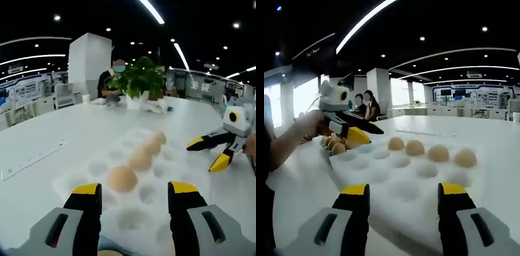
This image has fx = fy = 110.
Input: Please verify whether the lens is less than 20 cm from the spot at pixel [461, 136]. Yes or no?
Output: no
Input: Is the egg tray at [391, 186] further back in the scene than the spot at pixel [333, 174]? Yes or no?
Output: no
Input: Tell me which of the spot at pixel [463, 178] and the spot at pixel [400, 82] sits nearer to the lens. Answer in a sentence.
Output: That would be the spot at pixel [463, 178].
